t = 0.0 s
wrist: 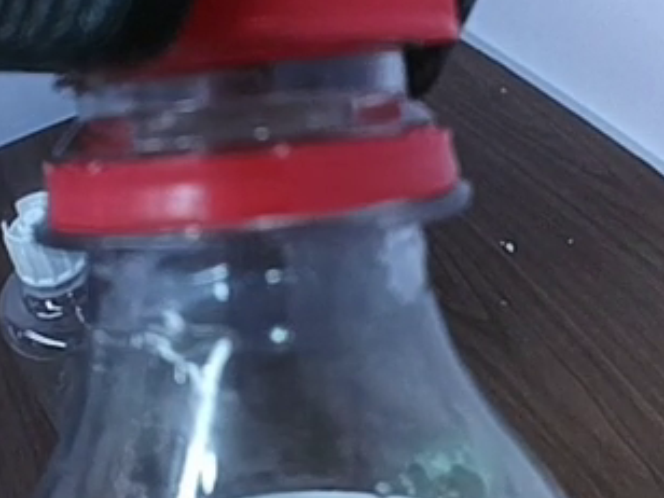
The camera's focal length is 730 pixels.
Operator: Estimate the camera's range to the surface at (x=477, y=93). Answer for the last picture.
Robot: Approx. 668 mm.
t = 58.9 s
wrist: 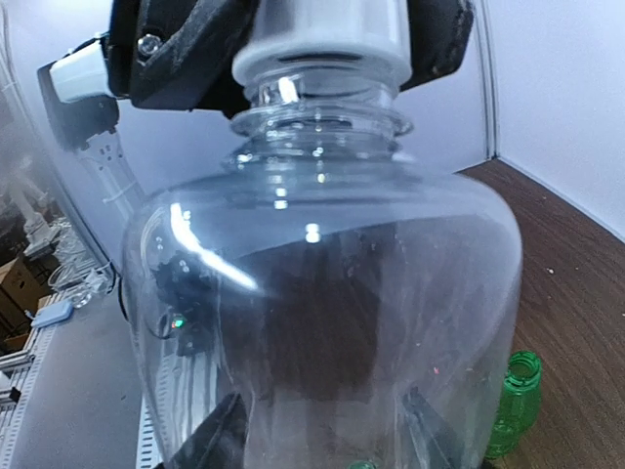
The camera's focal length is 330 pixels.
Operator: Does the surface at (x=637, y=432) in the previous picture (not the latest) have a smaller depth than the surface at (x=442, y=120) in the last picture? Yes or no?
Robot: Yes.
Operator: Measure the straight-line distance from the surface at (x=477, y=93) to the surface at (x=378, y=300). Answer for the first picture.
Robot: Approx. 639 mm.
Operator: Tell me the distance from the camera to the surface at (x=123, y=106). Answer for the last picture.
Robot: Approx. 559 mm.
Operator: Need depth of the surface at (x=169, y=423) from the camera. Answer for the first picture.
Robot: Approx. 59 mm.
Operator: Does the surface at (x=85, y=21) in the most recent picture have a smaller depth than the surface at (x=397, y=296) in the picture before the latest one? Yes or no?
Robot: No.
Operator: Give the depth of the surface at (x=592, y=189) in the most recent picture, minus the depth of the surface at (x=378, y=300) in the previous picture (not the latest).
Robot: 413 mm.
